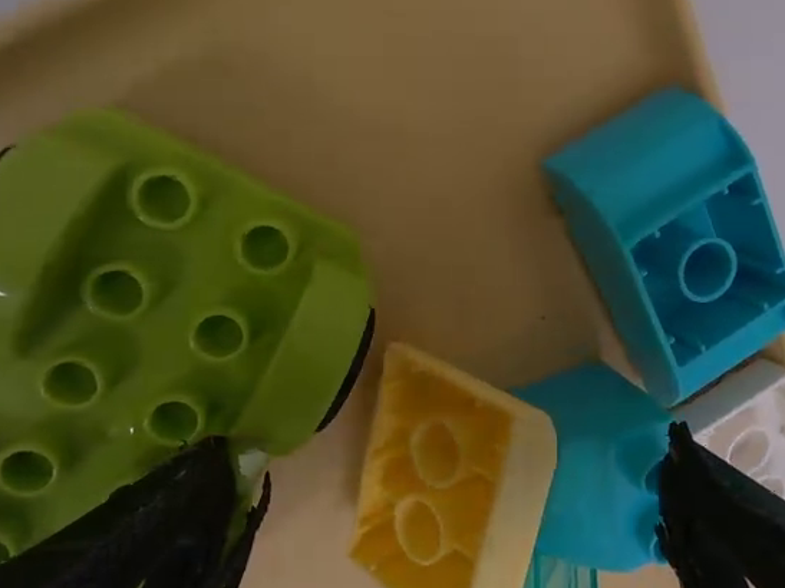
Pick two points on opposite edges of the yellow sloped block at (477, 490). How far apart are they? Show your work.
Physical size ≈ 3.7 cm
Edge pixels: (364, 467), (544, 504)
Apparent size = √((544 - 364)² + (504 - 467)²) = 184 px
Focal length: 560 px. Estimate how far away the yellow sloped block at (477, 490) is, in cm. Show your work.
Depth = focal length · physical size / apparent size = 560 · 3.7 / 184 = 11.3 cm
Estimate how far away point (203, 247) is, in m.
0.09
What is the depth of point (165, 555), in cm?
7.4
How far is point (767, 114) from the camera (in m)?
0.13
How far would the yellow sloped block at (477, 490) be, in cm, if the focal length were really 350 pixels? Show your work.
Depth = focal length · physical size / apparent size = 350 · 3.7 / 184 = 7.0 cm
